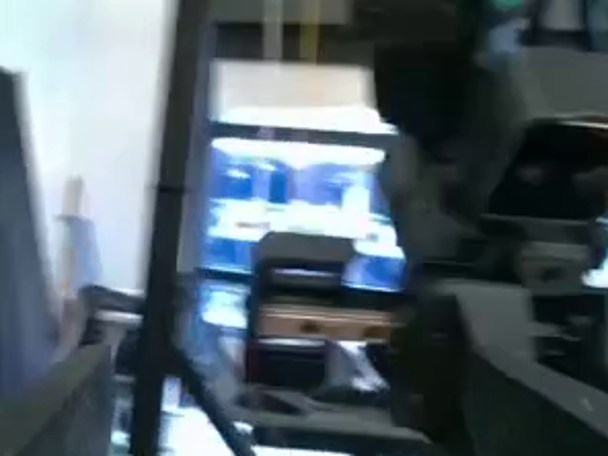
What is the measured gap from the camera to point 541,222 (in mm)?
229

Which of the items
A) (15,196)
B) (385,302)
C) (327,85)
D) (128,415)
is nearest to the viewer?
(385,302)

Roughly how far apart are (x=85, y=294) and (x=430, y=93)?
250.3 cm

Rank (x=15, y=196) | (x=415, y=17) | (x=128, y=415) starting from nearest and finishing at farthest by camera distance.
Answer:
(x=415, y=17) < (x=128, y=415) < (x=15, y=196)

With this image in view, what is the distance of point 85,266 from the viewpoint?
110.67 inches

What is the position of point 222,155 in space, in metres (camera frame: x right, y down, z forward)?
(-0.449, -0.396, 3.643)

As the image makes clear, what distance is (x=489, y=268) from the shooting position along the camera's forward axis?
8.80 inches

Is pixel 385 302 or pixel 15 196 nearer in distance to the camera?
pixel 385 302

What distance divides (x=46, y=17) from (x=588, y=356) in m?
3.471

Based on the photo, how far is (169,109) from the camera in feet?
2.194

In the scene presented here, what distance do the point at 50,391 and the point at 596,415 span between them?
0.068 m

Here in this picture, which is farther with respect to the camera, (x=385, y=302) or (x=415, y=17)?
(x=415, y=17)

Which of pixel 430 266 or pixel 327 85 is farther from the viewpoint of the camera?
pixel 327 85

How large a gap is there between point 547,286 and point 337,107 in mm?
3292

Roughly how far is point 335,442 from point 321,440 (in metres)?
0.023

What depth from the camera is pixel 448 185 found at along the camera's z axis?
253mm

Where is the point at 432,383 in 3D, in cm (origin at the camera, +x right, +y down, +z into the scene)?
(3.8, 4.7, 20.4)

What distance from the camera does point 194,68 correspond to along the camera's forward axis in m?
0.668

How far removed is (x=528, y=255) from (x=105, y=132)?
3.511 m

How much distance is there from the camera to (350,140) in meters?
3.511

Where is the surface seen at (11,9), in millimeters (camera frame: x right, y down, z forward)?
(-1332, -996, 2951)

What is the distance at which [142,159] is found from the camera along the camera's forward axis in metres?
3.543

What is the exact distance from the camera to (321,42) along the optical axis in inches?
132.81
